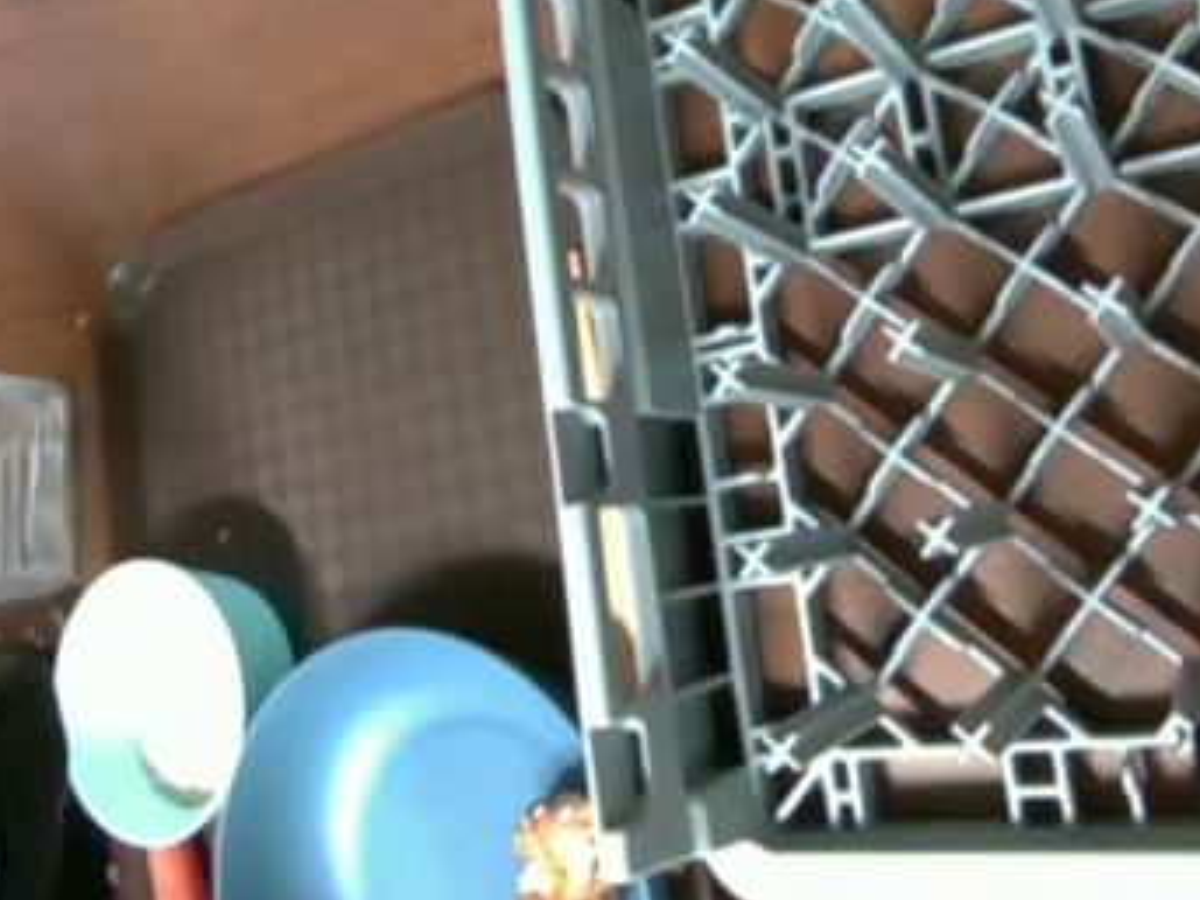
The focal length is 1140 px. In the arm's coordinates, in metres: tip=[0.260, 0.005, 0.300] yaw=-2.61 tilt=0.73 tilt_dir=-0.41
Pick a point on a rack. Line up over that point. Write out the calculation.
Rack: at (1110, 159)
Spot straight below the gripper: (1093, 559)
Gap right in the picture: about 0.012 m
Gap up in the picture: about 0.127 m
Picture right, in the arm's axes = (cos(yaw), sin(yaw)) = (cos(-2.61), sin(-2.61)) = (-0.862, -0.507)
Picture up, in the arm's axes = (-sin(yaw), cos(yaw)) = (0.507, -0.862)
Move = gap right * picture right + gap up * picture up = 0.012 * (-0.862, -0.507) + 0.127 * (0.507, -0.862) = (0.054, -0.116) m
Target = tip + move = (0.260, 0.005) + (0.054, -0.116) = (0.314, -0.111) m
Distance to move = sqrt(0.054^2 + (-0.116)^2) = 0.128 m
Lined up before the move (within 0.02 m)? 0.128 >= 0.02, so no
